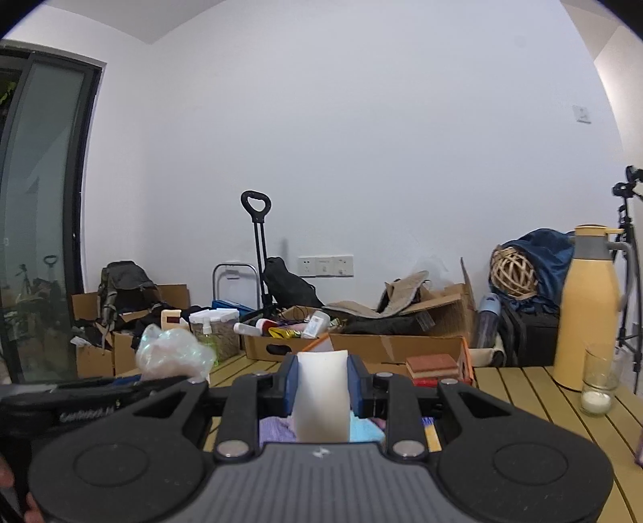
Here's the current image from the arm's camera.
The z-distance from the camera to the white foam roll located at (x=322, y=394) is 0.127 m.
The purple cloth located at (x=277, y=431) and the white foam roll located at (x=322, y=394) sit about 0.286 m from each other.
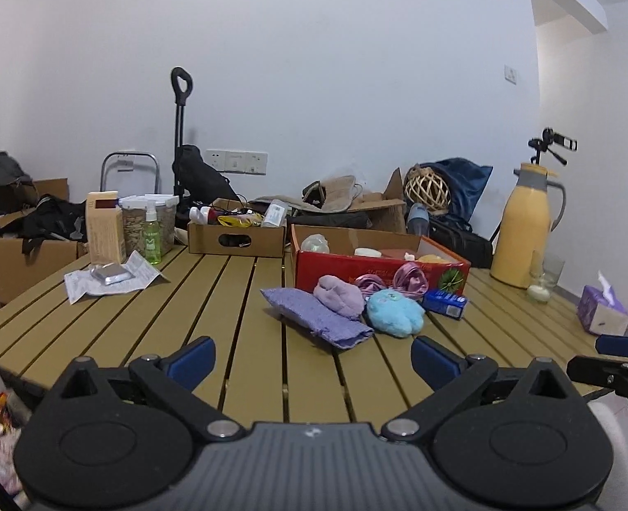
The z-distance from the camera to the red box located at (x=377, y=268) is 0.494 m.
The lilac plush located at (x=342, y=295) and the purple towel located at (x=315, y=317) sit about 0.051 m from each other.
